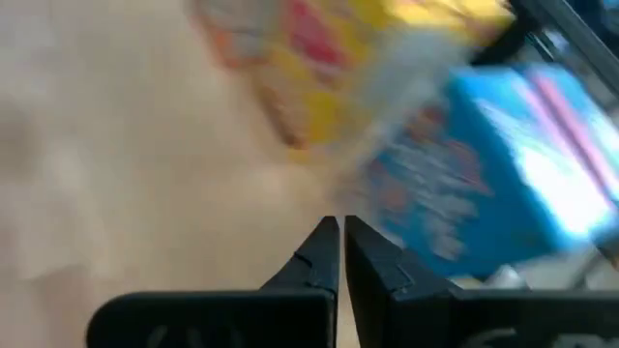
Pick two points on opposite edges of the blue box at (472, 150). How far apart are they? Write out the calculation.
Real size ≈ 6.7 cm
Opposite edges: (449, 83), (511, 263)
Size in pixels = √((511 − 449)² + (263 − 83)²) = 190 px
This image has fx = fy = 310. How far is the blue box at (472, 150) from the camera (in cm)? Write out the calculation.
Depth = focal length × real size / size in pixels = 310 × 6.7 / 190 = 10.9 cm
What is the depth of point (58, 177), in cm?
28.6
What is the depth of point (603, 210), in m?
0.106
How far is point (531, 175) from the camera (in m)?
0.101
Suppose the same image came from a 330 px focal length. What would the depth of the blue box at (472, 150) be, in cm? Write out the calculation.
Depth = focal length × real size / size in pixels = 330 × 6.7 / 190 = 11.6 cm
